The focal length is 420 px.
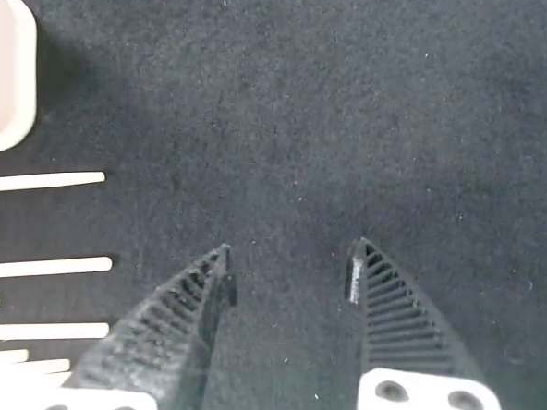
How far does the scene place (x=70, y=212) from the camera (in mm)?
178

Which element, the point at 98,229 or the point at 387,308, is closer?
the point at 387,308

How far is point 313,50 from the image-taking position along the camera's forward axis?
0.608 feet

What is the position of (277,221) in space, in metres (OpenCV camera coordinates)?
(0.002, 0.007, 0.177)

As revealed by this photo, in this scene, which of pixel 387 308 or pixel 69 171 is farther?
pixel 69 171

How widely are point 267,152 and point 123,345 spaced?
0.110m

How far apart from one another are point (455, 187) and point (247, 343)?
108 millimetres

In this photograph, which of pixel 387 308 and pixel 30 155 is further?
pixel 30 155

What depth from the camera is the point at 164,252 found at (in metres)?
0.176

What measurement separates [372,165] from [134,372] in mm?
130

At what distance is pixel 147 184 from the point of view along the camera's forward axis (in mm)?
179

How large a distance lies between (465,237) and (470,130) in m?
0.046

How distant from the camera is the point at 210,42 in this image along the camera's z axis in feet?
0.610

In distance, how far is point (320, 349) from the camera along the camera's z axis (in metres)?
0.172

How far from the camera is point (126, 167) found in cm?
18.0

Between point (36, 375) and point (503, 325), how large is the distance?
190mm

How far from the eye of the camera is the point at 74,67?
7.28 inches

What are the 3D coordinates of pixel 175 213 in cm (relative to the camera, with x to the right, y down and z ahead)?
(-4.2, 0.4, 17.8)

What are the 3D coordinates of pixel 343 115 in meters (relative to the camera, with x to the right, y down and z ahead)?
(0.030, -0.039, 0.182)

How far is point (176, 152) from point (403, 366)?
5.03 inches

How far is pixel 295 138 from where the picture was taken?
18.1 centimetres
